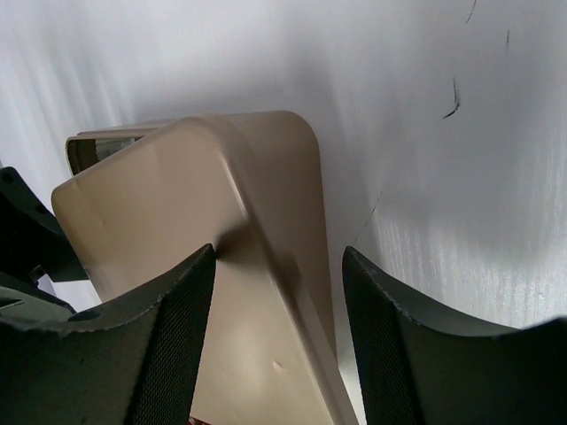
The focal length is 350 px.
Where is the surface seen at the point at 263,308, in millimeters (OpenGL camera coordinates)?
(-9, -39, -140)

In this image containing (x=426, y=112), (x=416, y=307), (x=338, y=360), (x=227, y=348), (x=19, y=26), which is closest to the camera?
(x=416, y=307)

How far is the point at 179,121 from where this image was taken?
5.22 inches

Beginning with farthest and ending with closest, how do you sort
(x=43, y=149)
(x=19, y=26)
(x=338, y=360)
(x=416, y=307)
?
(x=43, y=149) → (x=19, y=26) → (x=338, y=360) → (x=416, y=307)

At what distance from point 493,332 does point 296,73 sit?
14.3 centimetres

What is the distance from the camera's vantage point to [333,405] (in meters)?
0.14

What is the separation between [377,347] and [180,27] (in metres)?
0.21

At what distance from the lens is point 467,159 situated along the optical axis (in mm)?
133

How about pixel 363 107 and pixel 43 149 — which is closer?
pixel 363 107

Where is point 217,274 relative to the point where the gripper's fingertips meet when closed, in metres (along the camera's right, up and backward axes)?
(-0.027, -0.009, -0.002)

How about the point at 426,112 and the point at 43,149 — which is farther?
the point at 43,149

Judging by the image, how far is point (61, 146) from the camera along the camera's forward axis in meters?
0.41

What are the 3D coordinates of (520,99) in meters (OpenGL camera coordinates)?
(0.080, 0.038, -0.116)

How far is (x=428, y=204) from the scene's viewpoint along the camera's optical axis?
149 millimetres

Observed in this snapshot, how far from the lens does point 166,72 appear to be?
23.5cm

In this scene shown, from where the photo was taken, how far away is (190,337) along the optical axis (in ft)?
0.35

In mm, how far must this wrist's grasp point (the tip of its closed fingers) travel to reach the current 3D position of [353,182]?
53

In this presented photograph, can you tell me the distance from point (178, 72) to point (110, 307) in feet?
0.61

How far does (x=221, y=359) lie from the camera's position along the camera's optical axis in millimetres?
176

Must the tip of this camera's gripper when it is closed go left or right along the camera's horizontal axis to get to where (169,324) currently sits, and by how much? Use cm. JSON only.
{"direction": "left", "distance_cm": 2.6}

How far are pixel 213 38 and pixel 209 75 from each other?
0.070ft

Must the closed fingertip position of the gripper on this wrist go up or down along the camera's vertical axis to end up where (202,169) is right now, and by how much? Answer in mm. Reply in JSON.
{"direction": "up", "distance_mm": 34}

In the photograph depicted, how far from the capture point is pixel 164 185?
5.81 inches

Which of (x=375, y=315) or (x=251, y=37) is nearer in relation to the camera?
(x=375, y=315)

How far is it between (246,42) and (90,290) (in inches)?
19.23

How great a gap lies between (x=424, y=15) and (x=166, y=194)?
12.4 centimetres

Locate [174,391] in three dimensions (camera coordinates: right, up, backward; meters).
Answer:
(-0.029, -0.047, -0.091)
